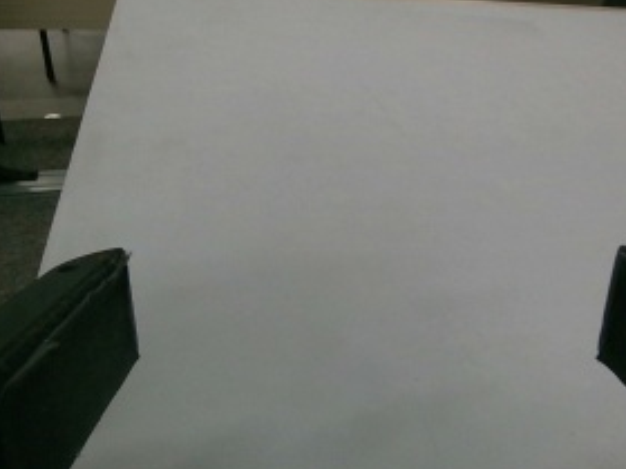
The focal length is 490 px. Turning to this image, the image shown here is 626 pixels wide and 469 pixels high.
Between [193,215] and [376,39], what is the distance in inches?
8.74

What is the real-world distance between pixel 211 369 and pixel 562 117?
255mm

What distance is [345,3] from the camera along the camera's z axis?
0.394m

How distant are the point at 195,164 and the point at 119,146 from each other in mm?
37

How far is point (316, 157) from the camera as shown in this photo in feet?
0.764

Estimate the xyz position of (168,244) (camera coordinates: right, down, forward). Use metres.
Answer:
(-0.054, 0.004, 0.182)

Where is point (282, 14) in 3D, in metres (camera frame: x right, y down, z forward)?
(-0.022, -0.164, 0.360)

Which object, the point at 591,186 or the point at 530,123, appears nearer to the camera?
the point at 591,186

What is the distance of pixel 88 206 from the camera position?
0.632ft

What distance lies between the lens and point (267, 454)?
0.130 metres

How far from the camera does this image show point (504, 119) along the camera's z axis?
27.8 centimetres

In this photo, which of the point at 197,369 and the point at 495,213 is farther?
the point at 495,213

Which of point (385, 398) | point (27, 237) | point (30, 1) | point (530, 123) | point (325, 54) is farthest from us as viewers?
point (27, 237)

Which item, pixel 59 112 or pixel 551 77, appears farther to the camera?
pixel 59 112

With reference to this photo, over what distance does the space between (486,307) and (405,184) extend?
2.86 inches

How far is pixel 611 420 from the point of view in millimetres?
145

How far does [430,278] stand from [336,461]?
7.8cm

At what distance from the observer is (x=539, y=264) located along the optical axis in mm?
194

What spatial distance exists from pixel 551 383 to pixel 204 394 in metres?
0.108

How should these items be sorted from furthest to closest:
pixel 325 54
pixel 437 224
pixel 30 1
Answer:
pixel 30 1, pixel 325 54, pixel 437 224

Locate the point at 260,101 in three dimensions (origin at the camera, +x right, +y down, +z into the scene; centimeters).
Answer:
(-2.9, -7.3, 26.6)

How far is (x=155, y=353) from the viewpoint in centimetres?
14.9

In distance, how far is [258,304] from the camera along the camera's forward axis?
0.166 meters
